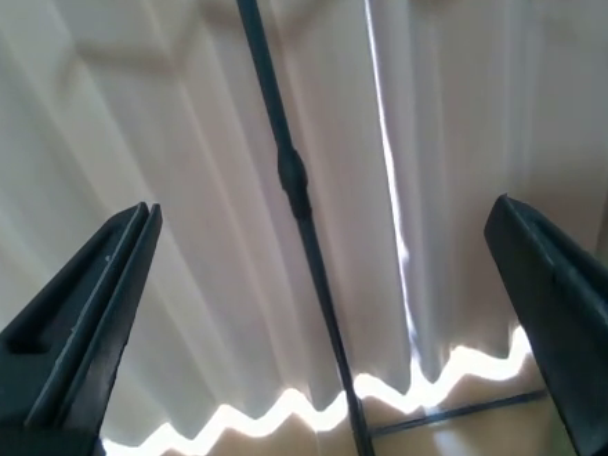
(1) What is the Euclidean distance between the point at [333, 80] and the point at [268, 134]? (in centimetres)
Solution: Roughly 12.4 cm
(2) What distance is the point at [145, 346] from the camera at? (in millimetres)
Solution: Roughly 935 mm
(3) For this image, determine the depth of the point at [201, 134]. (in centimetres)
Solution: Roughly 70.0 cm
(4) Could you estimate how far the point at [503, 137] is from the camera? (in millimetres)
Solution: Roughly 753 mm
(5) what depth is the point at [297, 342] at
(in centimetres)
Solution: Roughly 99.7 cm
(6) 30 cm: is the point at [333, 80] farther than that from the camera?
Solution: Yes
